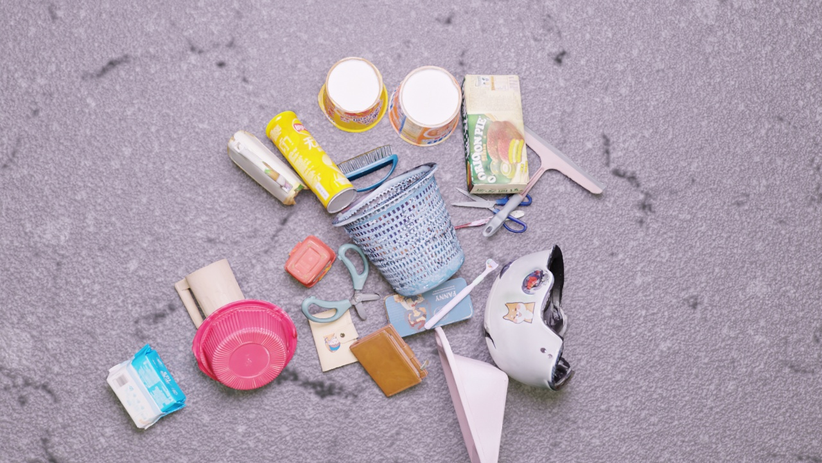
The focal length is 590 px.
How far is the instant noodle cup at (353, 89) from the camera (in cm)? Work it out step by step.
Edge pixels: (353, 56), (353, 132)
Physical size across the view: about 14.9 cm
Apparent size = 132 - 56 = 76 px
Distance from the camera = focal length * physical size / apparent size = 590 * 14.9 / 76 = 115.7 cm
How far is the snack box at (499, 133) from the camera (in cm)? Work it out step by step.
Edge pixels: (489, 75), (499, 194)
Physical size across the view: about 23.9 cm
Apparent size = sqrt((499 - 489)^2 + (194 - 75)^2) = 119 px
Distance from the camera = focal length * physical size / apparent size = 590 * 23.9 / 119 = 118.5 cm
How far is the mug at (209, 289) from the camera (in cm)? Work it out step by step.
Edge pixels: (184, 306), (236, 279)
Physical size across the view: about 11.2 cm
Apparent size = sqrt((236 - 184)^2 + (306 - 279)^2) = 59 px
Distance from the camera = focal length * physical size / apparent size = 590 * 11.2 / 59 = 112.0 cm
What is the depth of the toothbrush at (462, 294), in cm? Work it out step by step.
Edge pixels: (426, 329), (494, 261)
Physical size across the view: about 19.0 cm
Apparent size = sqrt((494 - 426)^2 + (329 - 261)^2) = 96 px
Distance from the camera = focal length * physical size / apparent size = 590 * 19.0 / 96 = 116.8 cm
